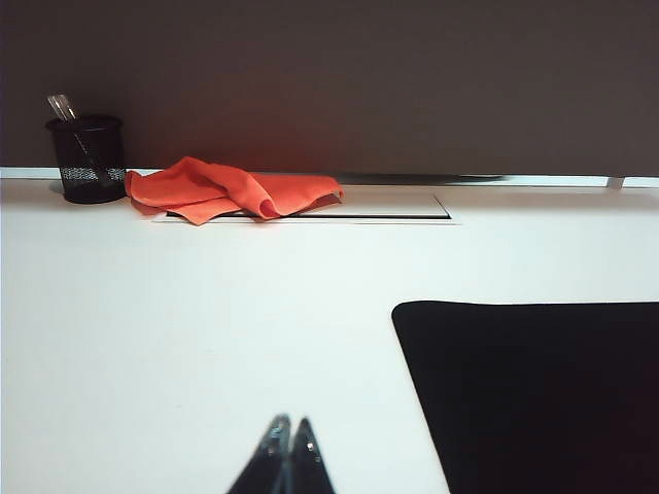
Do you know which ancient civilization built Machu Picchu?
The Inca.
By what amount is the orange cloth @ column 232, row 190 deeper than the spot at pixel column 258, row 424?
The orange cloth @ column 232, row 190 sits 31.9 cm further back.
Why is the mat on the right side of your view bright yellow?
It isn't yellow; it's black.
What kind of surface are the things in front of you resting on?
A white tabletop.
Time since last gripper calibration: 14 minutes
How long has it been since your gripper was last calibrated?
14 minutes.
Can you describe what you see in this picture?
A white tabletop holds a black mesh cup, a crumpled orange cloth lying over a flat pale item, and a black mat, with gripper fingertips at the bottom edge.
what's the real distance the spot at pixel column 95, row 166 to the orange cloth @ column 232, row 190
Roughly 17.8 cm in a straight line.
